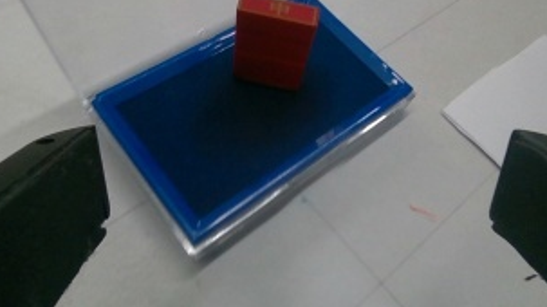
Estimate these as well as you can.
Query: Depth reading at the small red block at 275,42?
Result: 163 millimeters
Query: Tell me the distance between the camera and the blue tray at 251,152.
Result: 173 millimeters
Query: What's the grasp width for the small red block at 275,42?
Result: 32 millimeters
